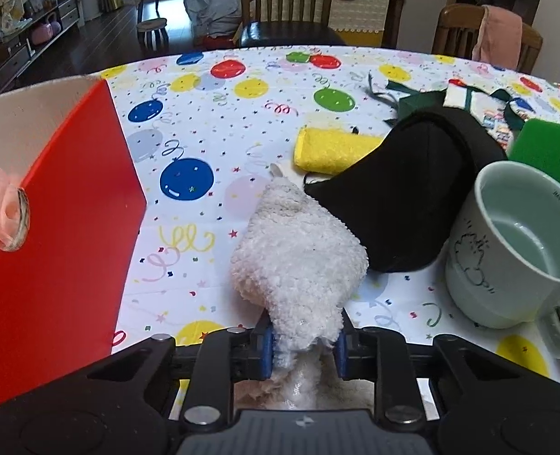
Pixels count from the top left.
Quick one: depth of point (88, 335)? approximately 15.2cm
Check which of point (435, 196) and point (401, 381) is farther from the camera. point (435, 196)
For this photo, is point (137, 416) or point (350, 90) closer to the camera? point (137, 416)
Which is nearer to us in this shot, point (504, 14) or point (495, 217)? point (495, 217)
